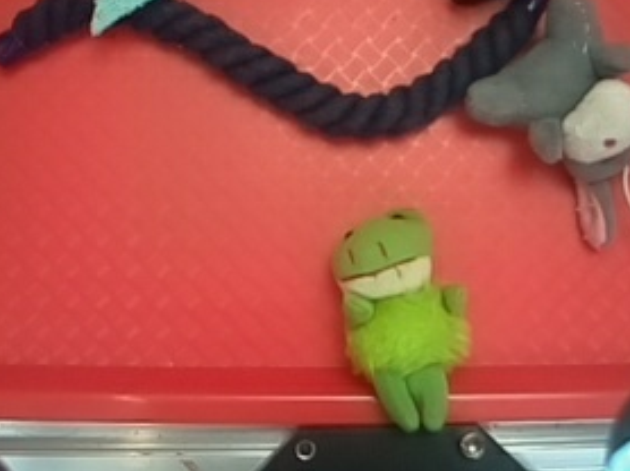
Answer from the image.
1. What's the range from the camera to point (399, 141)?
roughly 29.0 centimeters
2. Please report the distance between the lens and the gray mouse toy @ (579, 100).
roughly 26.1 centimeters
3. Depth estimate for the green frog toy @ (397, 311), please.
roughly 25.6 centimeters
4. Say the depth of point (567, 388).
roughly 28.0 centimeters
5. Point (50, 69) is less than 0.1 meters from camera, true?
no
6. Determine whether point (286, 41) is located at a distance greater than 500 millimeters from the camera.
no
